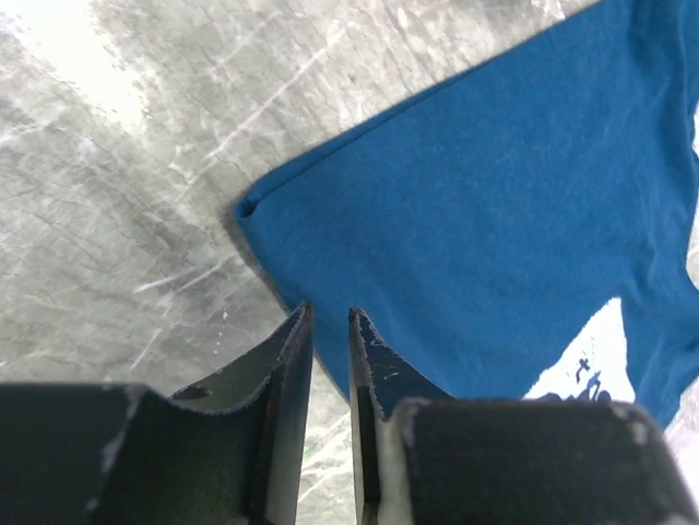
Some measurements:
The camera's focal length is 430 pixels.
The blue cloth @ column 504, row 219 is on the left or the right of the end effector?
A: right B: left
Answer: A
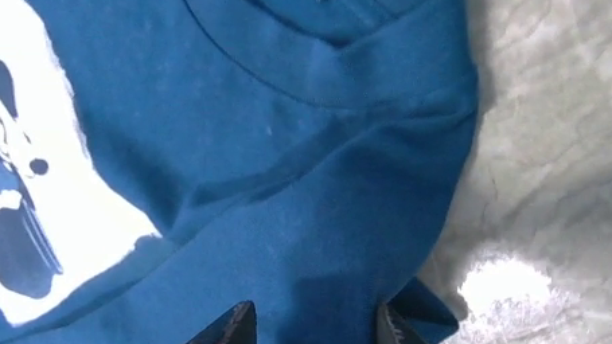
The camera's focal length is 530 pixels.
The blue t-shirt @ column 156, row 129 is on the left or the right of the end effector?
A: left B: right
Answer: A
